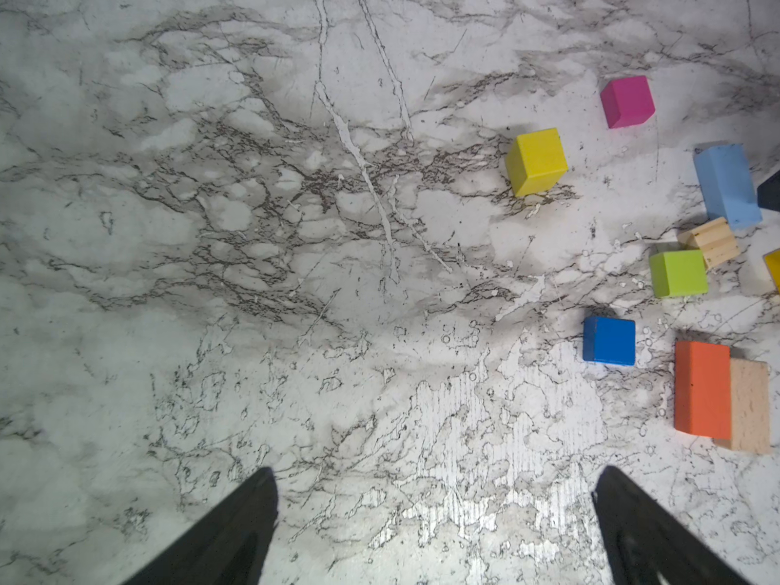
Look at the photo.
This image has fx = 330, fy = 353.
Q1. Should the hand be moved left or right to match up with the green cube seen at (x=679, y=273)?
A1. Right, that's it.

Q2. Where is the tan cube seen at (x=711, y=238) vertically relative to where my hand is pointing, in the wrist camera image?
A2. Offset is 0.017 m up.

Q3. Quick check: fingertips to the green cube seen at (x=679, y=273), along the approach axis, how far?
A3. Around 0.156 m forward.

Q4. How far forward must the end effector still travel before its fingertips come level with the tan cube seen at (x=711, y=238)?
A4. 0.173 m along the approach axis.

Q5. side-to-side offset of the tan cube seen at (x=711, y=238) from fingertips
A5. For the tan cube seen at (x=711, y=238): 0.208 m right.

